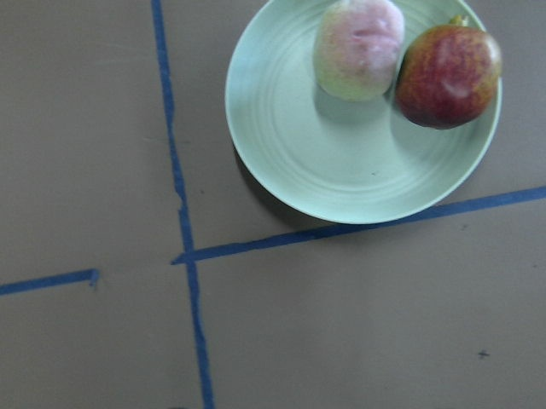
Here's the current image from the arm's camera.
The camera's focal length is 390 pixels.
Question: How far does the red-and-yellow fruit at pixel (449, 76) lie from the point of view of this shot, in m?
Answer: 0.281

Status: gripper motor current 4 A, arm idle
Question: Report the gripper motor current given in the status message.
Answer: The gripper motor current is 4 A.

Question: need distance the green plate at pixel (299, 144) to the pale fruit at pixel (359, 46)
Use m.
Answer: 0.099

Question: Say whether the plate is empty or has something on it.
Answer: Has something on it

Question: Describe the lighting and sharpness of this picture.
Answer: Dim and slightly blurry

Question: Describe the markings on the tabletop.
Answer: Blue lines that look like tape run across the surface, with some of them crossing.

